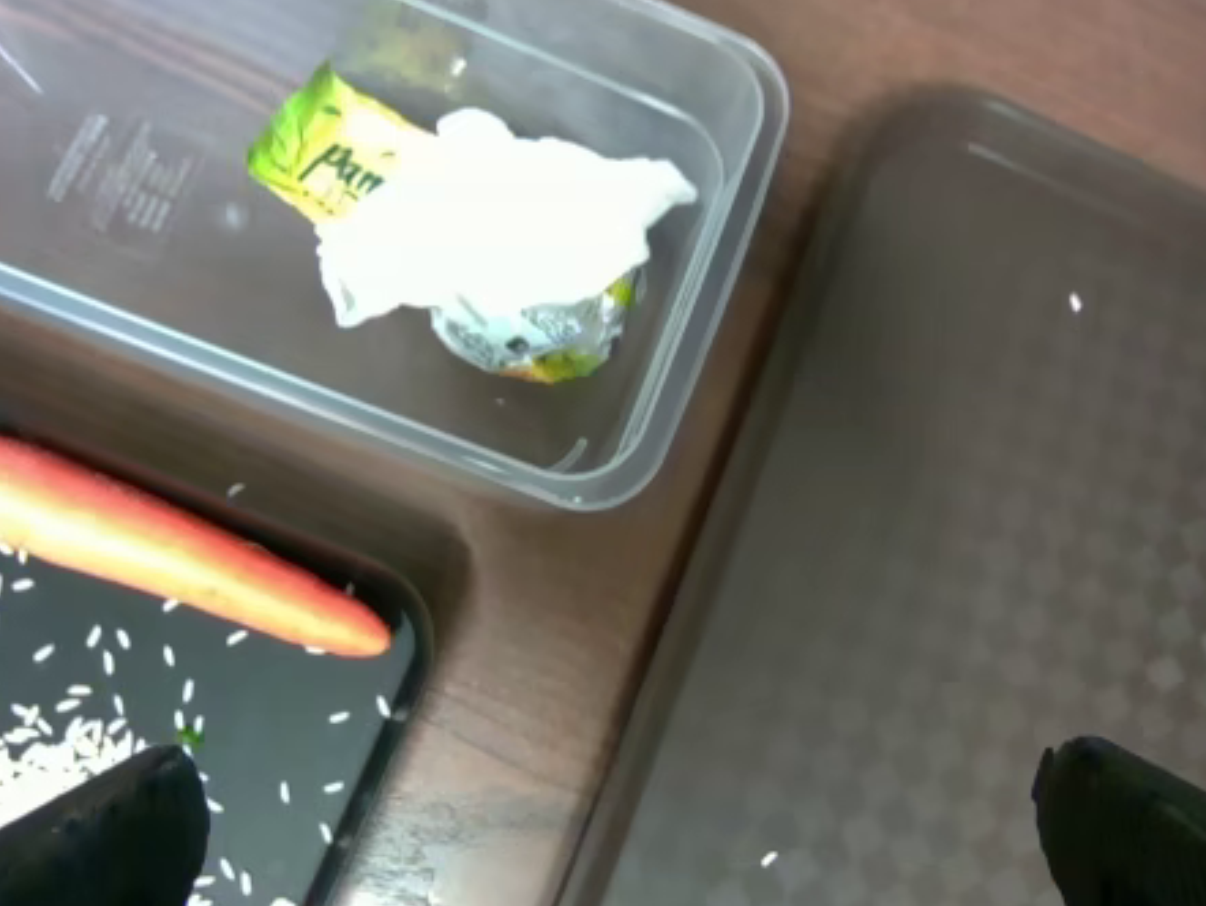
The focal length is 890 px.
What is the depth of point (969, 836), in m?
0.293
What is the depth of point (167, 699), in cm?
27.0
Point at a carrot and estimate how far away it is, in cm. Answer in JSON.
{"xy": [23, 498], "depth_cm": 24.9}
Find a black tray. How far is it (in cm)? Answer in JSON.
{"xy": [271, 689], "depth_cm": 27.4}
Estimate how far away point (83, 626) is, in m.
0.270
